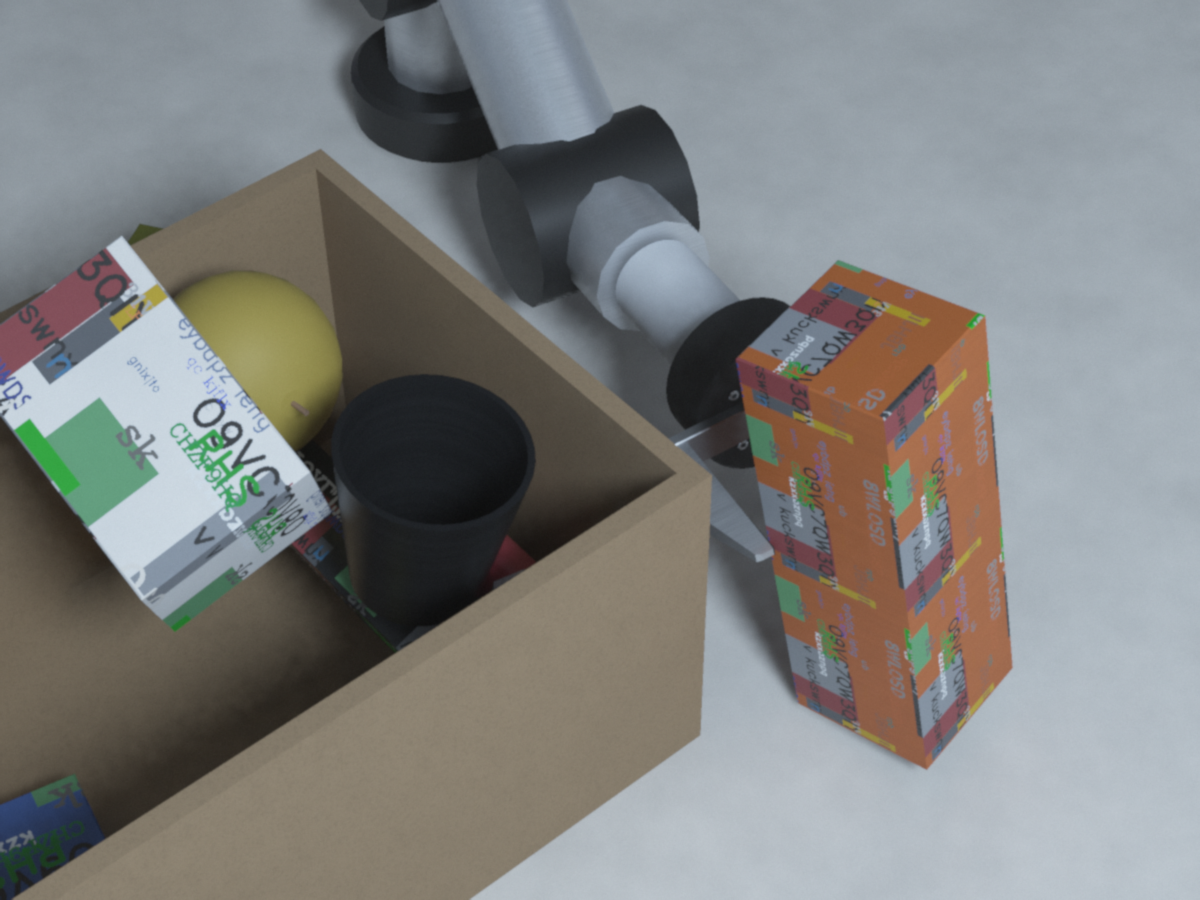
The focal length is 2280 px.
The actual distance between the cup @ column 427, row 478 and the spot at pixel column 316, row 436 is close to 19 cm.
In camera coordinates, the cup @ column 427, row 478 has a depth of 94 cm.
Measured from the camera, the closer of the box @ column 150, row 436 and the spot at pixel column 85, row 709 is the box @ column 150, row 436.
